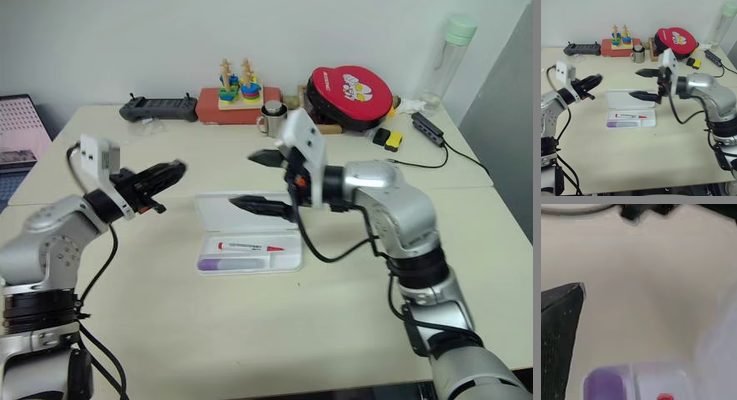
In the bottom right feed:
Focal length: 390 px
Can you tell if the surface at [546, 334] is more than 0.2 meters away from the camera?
No.
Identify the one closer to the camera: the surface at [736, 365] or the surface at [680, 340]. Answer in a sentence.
Out of the surface at [736, 365] and the surface at [680, 340], closest to the camera is the surface at [736, 365].
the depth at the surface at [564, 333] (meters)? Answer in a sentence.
Seen from the camera, the surface at [564, 333] lies at a depth of 0.09 meters.
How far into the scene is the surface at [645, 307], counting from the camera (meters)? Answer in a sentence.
The distance between the lens and the surface at [645, 307] is 0.38 meters.
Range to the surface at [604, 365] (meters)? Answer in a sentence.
The depth of the surface at [604, 365] is 0.33 meters.
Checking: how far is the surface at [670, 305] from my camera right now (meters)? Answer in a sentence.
By my estimate, the surface at [670, 305] is 0.38 meters from the camera.
